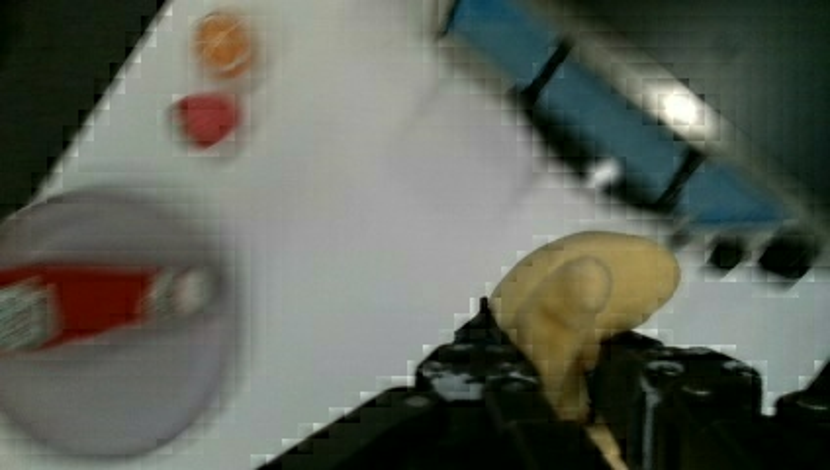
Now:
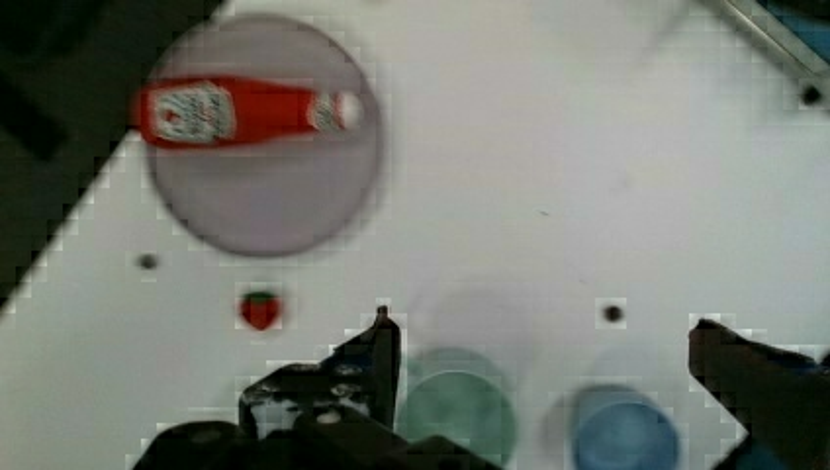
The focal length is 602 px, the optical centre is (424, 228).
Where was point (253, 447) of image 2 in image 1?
on the gripper
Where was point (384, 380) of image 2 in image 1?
on the gripper
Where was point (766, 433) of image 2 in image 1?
on the gripper
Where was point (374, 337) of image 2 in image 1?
on the gripper
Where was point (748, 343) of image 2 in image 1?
on the gripper
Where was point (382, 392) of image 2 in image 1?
on the gripper
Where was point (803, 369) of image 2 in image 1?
on the gripper
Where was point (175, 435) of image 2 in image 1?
on the gripper
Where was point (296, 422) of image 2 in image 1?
on the gripper
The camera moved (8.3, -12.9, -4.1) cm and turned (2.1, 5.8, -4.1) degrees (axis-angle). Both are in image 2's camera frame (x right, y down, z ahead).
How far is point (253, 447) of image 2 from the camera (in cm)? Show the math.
Same point in image 1: it moves with the camera, so can't triangulate
Depth ≈ 9.8 cm
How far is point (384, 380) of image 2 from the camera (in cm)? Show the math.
Same point in image 1: it moves with the camera, so can't triangulate
Depth ≈ 12.3 cm
